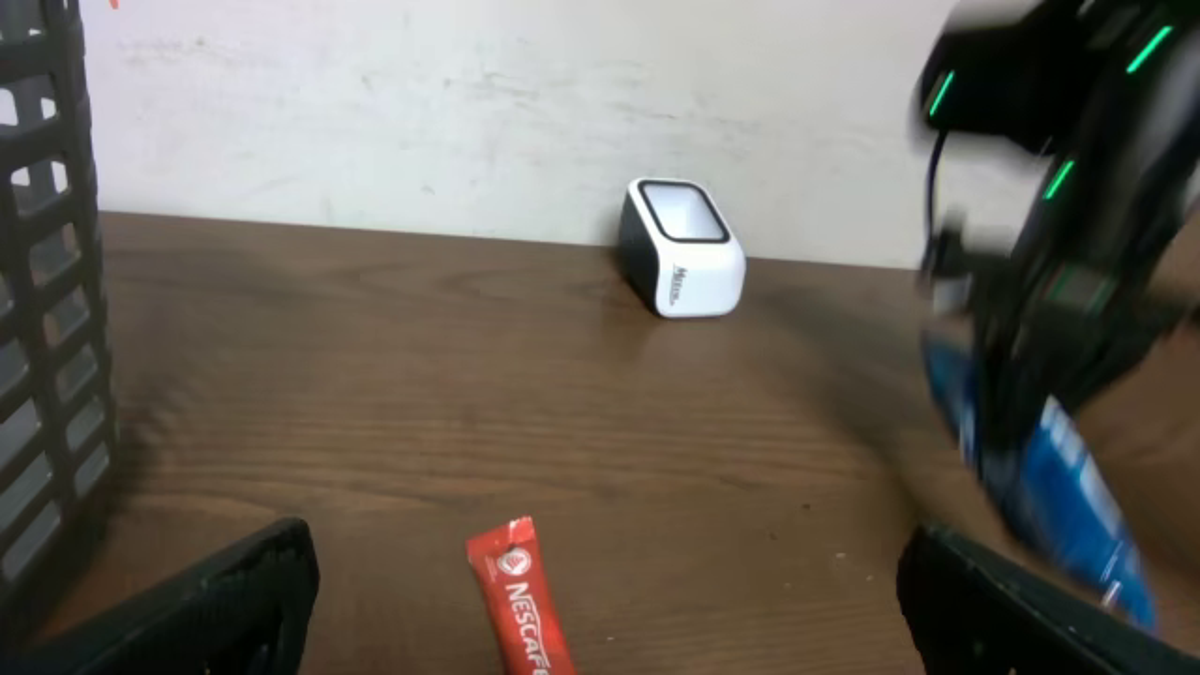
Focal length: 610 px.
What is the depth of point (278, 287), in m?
0.466
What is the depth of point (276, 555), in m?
0.088
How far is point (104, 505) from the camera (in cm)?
27.8
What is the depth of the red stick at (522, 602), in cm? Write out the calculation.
Physical size ≈ 2.8 cm
Opposite edges: (489, 612), (550, 594)
Size in the image = √((550 − 489)² + (612 − 594)²) = 64 px
Depth = focal length × physical size ÷ size in the image = 610 × 2.8 ÷ 64 = 26.7 cm
